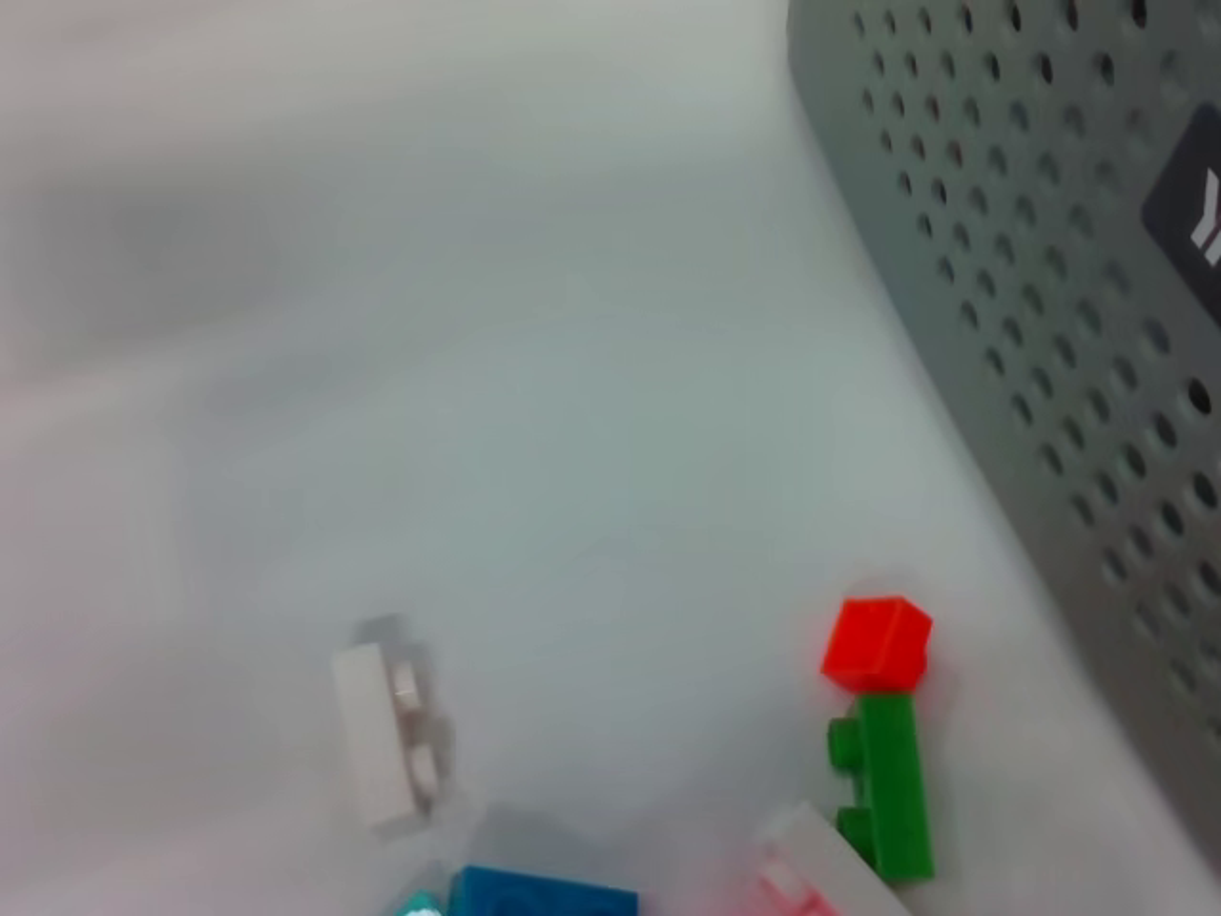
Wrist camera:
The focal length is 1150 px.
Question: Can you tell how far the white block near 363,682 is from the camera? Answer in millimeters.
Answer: Roughly 214mm

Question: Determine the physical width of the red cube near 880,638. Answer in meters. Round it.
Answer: Roughly 0.02m

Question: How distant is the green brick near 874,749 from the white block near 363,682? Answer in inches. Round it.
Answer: Roughly 4in

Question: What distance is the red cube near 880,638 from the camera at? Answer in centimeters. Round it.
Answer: Roughly 21cm

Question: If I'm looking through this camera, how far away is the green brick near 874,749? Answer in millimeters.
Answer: Roughly 206mm

